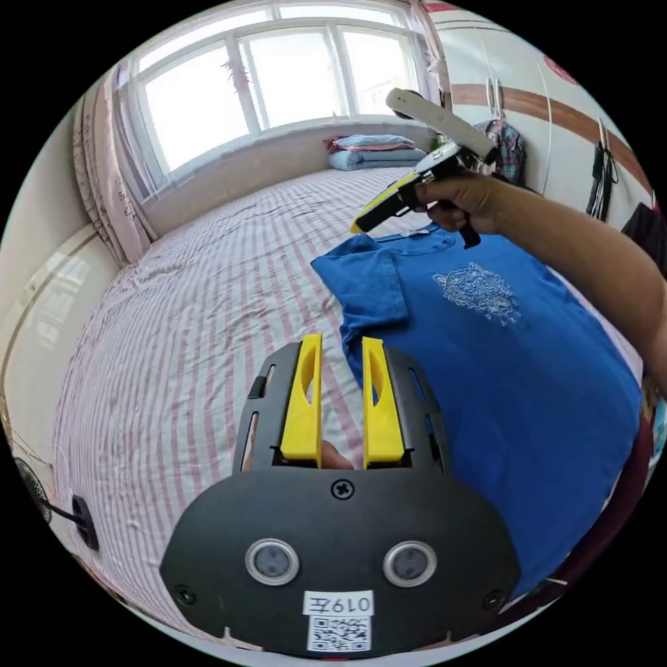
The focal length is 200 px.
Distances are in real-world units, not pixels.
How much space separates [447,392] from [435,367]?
0.167ft

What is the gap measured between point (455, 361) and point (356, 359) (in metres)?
0.19

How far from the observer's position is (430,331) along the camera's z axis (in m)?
0.38

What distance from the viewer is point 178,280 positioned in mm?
798

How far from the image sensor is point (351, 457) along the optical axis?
28.1 centimetres

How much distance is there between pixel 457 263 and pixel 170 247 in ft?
6.90

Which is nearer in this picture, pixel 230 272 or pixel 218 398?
pixel 218 398

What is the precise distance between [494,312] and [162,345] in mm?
996

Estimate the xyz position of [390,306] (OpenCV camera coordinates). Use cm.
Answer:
(12.3, -7.2, 42.7)

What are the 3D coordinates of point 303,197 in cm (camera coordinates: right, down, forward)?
(-21.5, -96.5, 113.2)

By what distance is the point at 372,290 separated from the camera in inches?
18.17

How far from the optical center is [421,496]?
43 mm

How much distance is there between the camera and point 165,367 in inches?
18.36

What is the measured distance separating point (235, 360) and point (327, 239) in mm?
553

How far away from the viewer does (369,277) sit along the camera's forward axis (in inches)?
19.40

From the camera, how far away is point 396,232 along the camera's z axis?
2.130 feet

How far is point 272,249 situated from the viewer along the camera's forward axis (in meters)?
0.75

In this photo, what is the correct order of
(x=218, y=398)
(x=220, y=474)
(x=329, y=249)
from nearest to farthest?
(x=220, y=474) < (x=218, y=398) < (x=329, y=249)

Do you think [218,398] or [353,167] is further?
[353,167]

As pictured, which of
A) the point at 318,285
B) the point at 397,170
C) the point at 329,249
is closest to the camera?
the point at 318,285

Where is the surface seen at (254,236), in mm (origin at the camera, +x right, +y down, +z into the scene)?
(-411, -519, 871)

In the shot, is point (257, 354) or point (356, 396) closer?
point (356, 396)

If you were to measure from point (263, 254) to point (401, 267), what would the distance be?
1.809 ft
